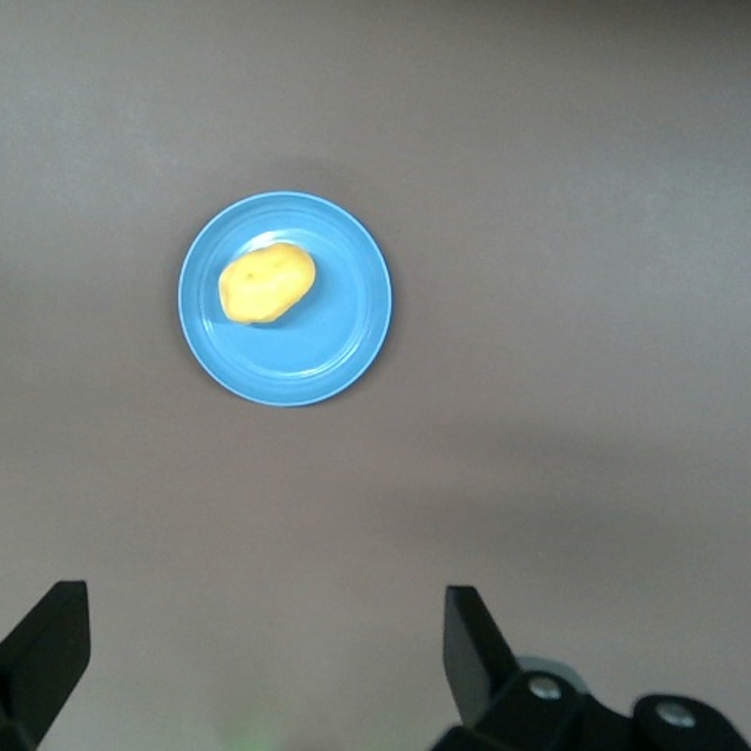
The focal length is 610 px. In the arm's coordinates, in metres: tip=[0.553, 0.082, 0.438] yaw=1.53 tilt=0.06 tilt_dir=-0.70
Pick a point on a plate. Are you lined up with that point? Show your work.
Plate: pixel (296, 360)
Spot straight below the gripper: (314, 365)
Error right in the picture ≈ -0.017 m
Error up in the picture ≈ 0.005 m
Picture right, in the arm's axes = (cos(yaw), sin(yaw)) = (cos(1.53), sin(1.53)) = (0.041, 0.999)
Picture up, in the arm's axes = (-sin(yaw), cos(yaw)) = (-0.999, 0.041)
Move = error right * picture right + error up * picture up = -0.017 * (0.041, 0.999) + 0.005 * (-0.999, 0.041) = (-0.006, -0.017) m
Target = tip + move = (0.553, 0.082) + (-0.006, -0.017) = (0.547, 0.065) m
Length of the move = sqrt((-0.006)^2 + (-0.017)^2) = 0.018 m
Lined up (within 0.02 m)? 0.018 < 0.02, so yes
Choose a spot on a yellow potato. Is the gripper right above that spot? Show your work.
Yellow potato: pixel (265, 280)
Spot straight below the gripper: (314, 365)
Error right in the picture ≈ -0.040 m
Error up in the picture ≈ 0.082 m
Picture right, in the arm's axes = (cos(yaw), sin(yaw)) = (cos(1.53), sin(1.53)) = (0.041, 0.999)
Picture up, in the arm's axes = (-sin(yaw), cos(yaw)) = (-0.999, 0.041)
Move = error right * picture right + error up * picture up = -0.040 * (0.041, 0.999) + 0.082 * (-0.999, 0.041) = (-0.084, -0.037) m
Target = tip + move = (0.553, 0.082) + (-0.084, -0.037) = (0.469, 0.045) m
Length of the move = sqrt((-0.084)^2 + (-0.037)^2) = 0.092 m
Lined up (within 0.02 m)? 0.092 >= 0.02, so no
